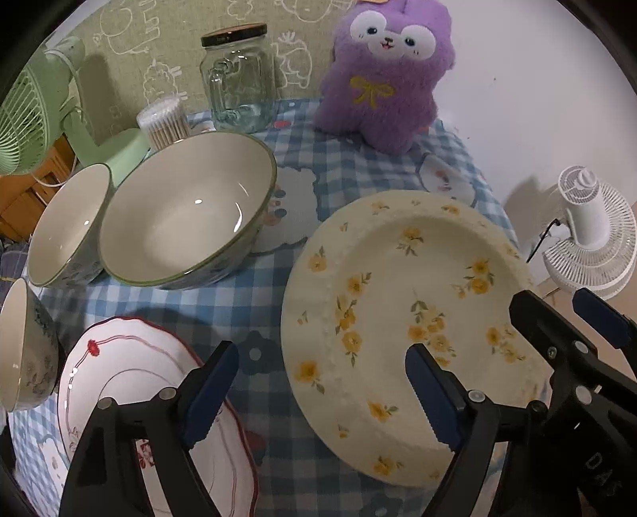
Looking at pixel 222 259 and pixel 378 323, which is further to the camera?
pixel 378 323

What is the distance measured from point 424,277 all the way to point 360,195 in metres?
0.088

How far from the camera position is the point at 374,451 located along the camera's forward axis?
9.9 centimetres

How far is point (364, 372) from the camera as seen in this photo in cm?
13.6

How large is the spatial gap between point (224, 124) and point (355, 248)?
22.9 centimetres

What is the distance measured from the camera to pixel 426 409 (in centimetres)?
8.0

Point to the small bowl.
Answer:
(69, 225)

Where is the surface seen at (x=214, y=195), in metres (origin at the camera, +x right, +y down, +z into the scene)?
(-0.080, -0.062, 0.165)

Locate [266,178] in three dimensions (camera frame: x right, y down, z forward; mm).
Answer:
(-32, -58, 131)

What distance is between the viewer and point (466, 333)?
156mm

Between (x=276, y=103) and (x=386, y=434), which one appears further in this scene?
(x=276, y=103)

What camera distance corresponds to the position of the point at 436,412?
2.85 inches

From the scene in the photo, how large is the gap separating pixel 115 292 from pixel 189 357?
12.2 centimetres

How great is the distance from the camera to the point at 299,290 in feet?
0.440

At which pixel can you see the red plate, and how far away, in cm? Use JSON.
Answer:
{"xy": [131, 381], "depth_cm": 12.6}

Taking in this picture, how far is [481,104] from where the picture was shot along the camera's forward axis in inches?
10.19

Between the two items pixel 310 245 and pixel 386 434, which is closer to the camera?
pixel 386 434

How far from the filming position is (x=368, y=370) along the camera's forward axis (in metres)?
0.139

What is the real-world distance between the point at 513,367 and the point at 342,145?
0.265m
